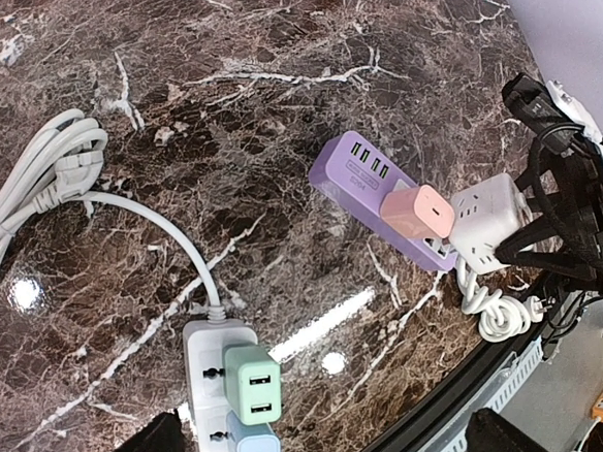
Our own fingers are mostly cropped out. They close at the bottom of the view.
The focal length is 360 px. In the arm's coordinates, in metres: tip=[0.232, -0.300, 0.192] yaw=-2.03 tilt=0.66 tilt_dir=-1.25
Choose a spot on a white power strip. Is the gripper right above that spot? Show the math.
White power strip: at (204, 339)
Going straight down, the gripper lands at: (220, 337)
Error right in the image ≈ -0.011 m
Error up in the image ≈ -0.001 m
Image right, in the arm's axes = (cos(yaw), sin(yaw)) = (cos(-2.03), sin(-2.03)) = (-0.443, -0.896)
Image up, in the arm's axes = (-sin(yaw), cos(yaw)) = (0.896, -0.443)
Move = error right × image right + error up × image up = -0.011 × (-0.443, -0.896) + (-0.001) × (0.896, -0.443) = (0.004, 0.010) m
Goal = tip + move = (0.232, -0.300) + (0.004, 0.010) = (0.236, -0.290) m
Distance to move = √(0.004² + 0.010²) = 0.011 m
Lined up (within 0.02 m)? 0.011 < 0.02, so yes
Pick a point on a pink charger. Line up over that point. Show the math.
Pink charger: at (416, 213)
Going straight down, the gripper lands at: (220, 337)
Error right in the image ≈ 0.130 m
Error up in the image ≈ 0.082 m
Image right, in the arm's axes = (cos(yaw), sin(yaw)) = (cos(-2.03), sin(-2.03)) = (-0.443, -0.896)
Image up, in the arm's axes = (-sin(yaw), cos(yaw)) = (0.896, -0.443)
Move = error right × image right + error up × image up = 0.130 × (-0.443, -0.896) + 0.082 × (0.896, -0.443) = (0.016, -0.153) m
Goal = tip + move = (0.232, -0.300) + (0.016, -0.153) = (0.248, -0.453) m
Distance to move = √(0.016² + (-0.153)²) = 0.154 m
Lined up before moving (within 0.02 m)? 0.154 ≥ 0.02, so no
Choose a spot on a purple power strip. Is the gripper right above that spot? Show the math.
Purple power strip: at (352, 173)
Going straight down, the gripper lands at: (220, 337)
Error right in the image ≈ 0.103 m
Error up in the image ≈ 0.116 m
Image right, in the arm's axes = (cos(yaw), sin(yaw)) = (cos(-2.03), sin(-2.03)) = (-0.443, -0.896)
Image up, in the arm's axes = (-sin(yaw), cos(yaw)) = (0.896, -0.443)
Move = error right × image right + error up × image up = 0.103 × (-0.443, -0.896) + 0.116 × (0.896, -0.443) = (0.058, -0.144) m
Goal = tip + move = (0.232, -0.300) + (0.058, -0.144) = (0.290, -0.444) m
Distance to move = √(0.058² + (-0.144)²) = 0.155 m
Lined up (within 0.02 m)? 0.155 ≥ 0.02, so no
